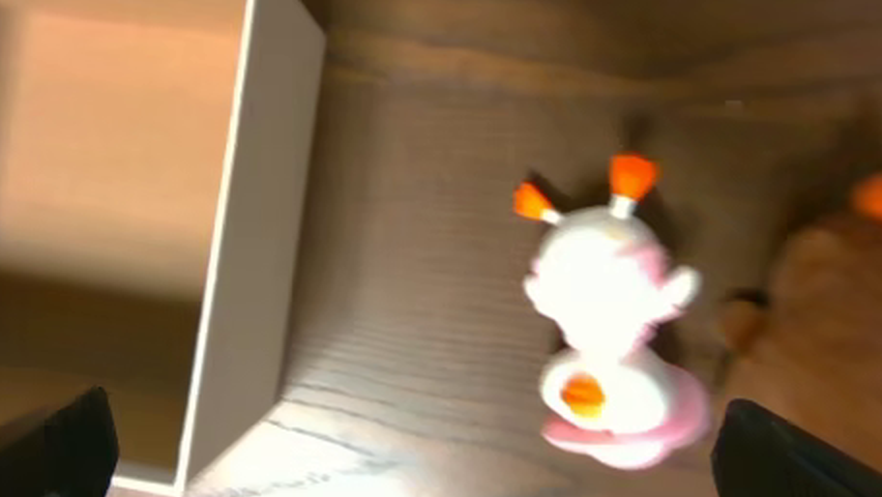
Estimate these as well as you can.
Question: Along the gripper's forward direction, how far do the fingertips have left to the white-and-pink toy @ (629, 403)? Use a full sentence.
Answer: The gripper's remaining advance to be level with the white-and-pink toy is 12.0 centimetres.

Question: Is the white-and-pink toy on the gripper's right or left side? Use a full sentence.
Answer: Aligning the TCP with the white-and-pink toy requires a shift to the right.

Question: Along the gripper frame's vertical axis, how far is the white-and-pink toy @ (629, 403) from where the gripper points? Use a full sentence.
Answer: The gripper's vertical error to the white-and-pink toy @ (629, 403), expressed in its own frame, is 9.7 centimetres down.

